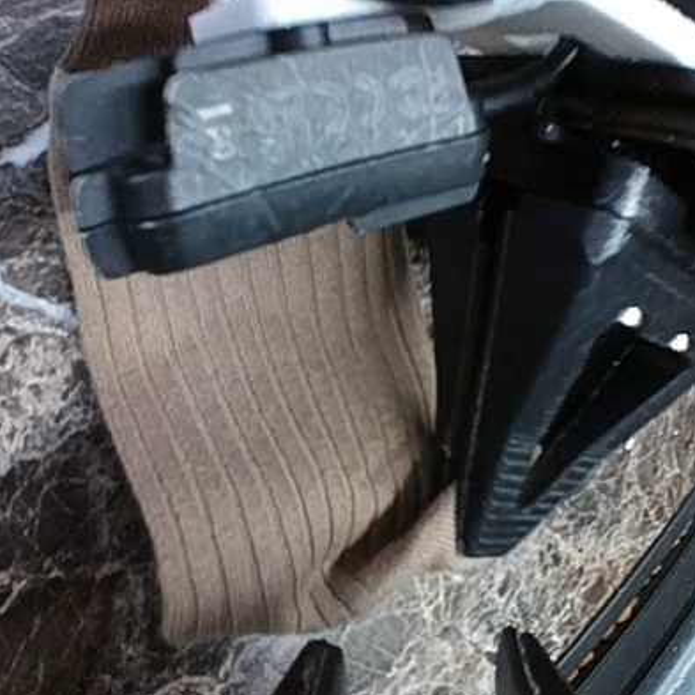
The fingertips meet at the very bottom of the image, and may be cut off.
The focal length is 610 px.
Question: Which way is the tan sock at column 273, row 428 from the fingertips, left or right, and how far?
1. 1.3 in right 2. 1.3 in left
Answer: 2.

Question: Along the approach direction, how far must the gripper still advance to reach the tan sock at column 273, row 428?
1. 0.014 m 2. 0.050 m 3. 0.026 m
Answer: 2.

